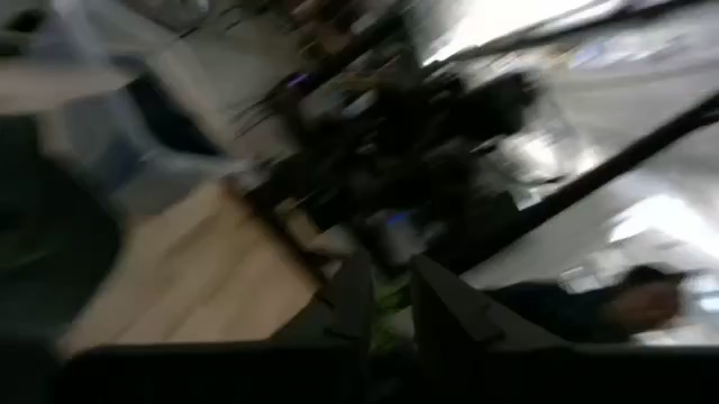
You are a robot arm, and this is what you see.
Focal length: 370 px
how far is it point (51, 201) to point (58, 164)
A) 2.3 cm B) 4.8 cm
B)
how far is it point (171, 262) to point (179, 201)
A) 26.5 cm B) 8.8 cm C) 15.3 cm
B)
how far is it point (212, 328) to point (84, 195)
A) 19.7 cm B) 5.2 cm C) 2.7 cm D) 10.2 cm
A)
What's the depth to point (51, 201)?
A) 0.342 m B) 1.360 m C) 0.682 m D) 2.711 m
A)
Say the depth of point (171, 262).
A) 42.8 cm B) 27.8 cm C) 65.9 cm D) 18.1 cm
A)
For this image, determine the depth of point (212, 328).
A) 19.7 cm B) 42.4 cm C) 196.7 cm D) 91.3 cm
B)
